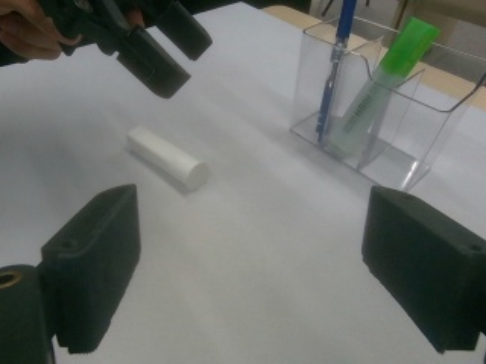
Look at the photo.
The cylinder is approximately 23 millimeters in width.
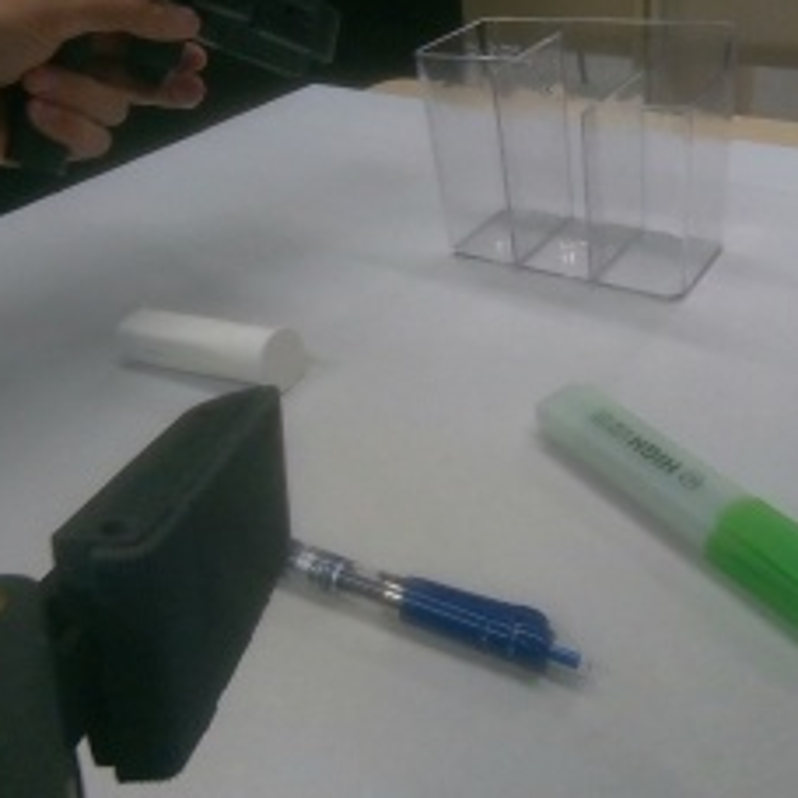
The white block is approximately 24 millimeters in width.
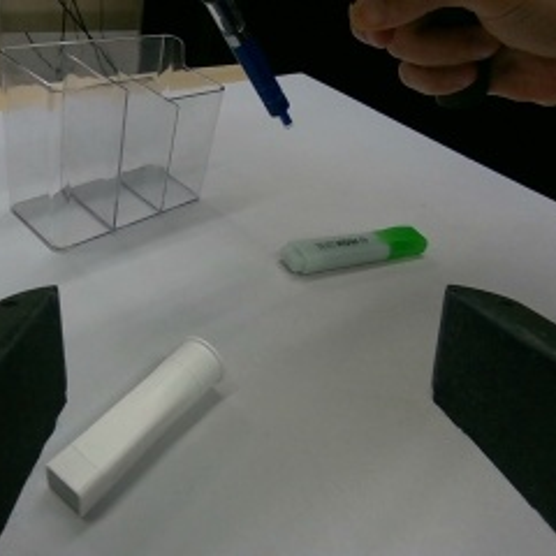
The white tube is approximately 22 millimeters in width.
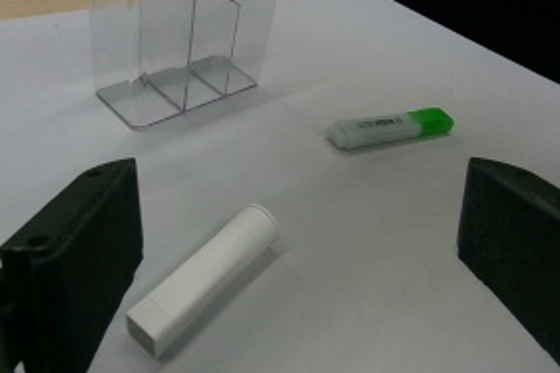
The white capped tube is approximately 22 millimeters in width.
